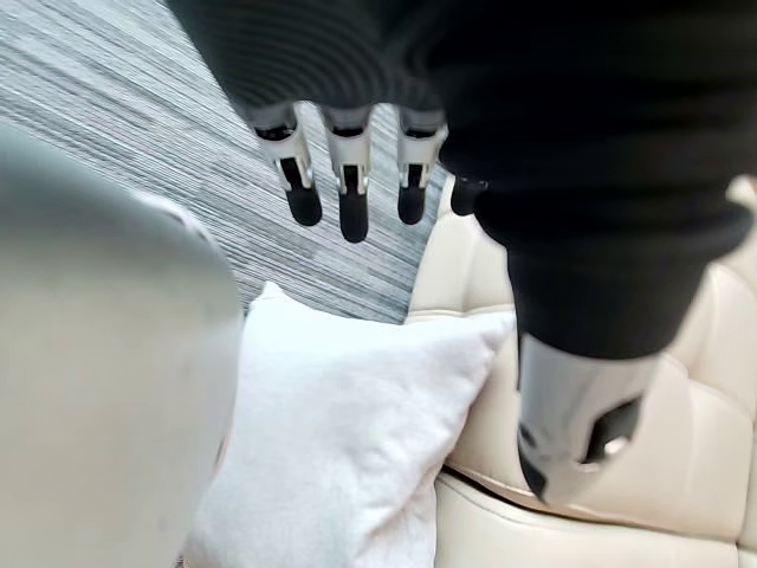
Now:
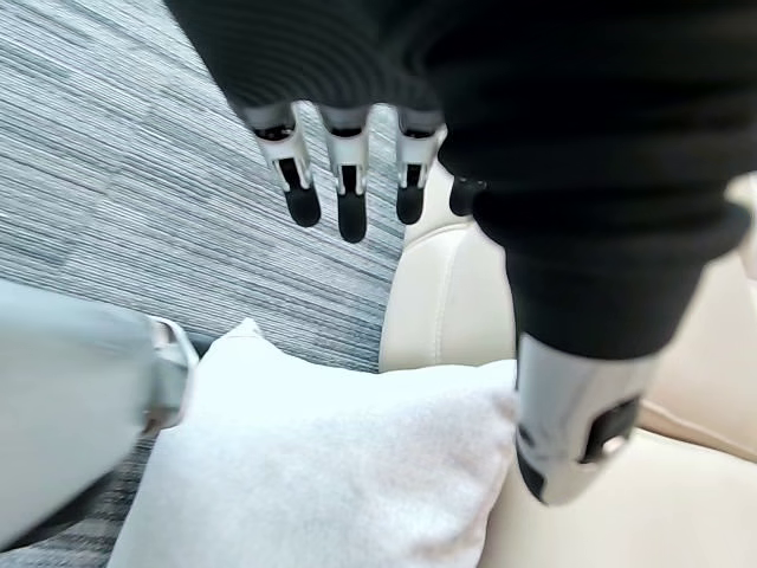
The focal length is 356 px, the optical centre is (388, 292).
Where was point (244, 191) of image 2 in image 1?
[277, 256]
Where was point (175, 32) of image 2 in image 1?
[225, 110]
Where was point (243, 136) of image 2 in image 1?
[278, 206]
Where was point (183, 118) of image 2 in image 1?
[230, 193]
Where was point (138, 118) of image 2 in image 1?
[193, 196]
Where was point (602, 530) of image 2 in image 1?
out of view
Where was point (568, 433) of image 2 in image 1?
on the gripper
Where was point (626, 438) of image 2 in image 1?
on the gripper
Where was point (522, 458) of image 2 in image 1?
on the gripper
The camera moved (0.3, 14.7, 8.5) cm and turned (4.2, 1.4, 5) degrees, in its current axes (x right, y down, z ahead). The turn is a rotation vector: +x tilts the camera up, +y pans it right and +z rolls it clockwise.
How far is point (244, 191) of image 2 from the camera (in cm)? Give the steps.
Match in image 1: (277, 256)
Lens distortion: small
Without the rotation = (277, 256) rotated by (-4.2, -1.4, -5) degrees = (266, 292)
Disparity in y = 292 - 191 = 101 px
Pixels from centre = 292 - 292 = 0 px
Depth = (focal length * move down - pixels from centre * move ahead) / disparity = (356 * 14.7 - 0 * 8.5) / 101 = (5233.2 - 0) / 101 = 5233.2 / 101 = 51.8 cm
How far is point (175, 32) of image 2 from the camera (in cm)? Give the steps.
Match in image 1: (225, 110)
Lens distortion: small
Without the rotation = (225, 110) rotated by (-4.2, -1.4, -5) degrees = (206, 155)
Disparity in y = 155 - 32 = 123 px
Pixels from centre = 155 - 292 = -137 px
Depth = (focal length * move down - pixels from centre * move ahead) / disparity = (356 * 14.7 - (-137) * 8.5) / 123 = (5233.2 - (-1164.5)) / 123 = 6397.7 / 123 = 52.0 cm
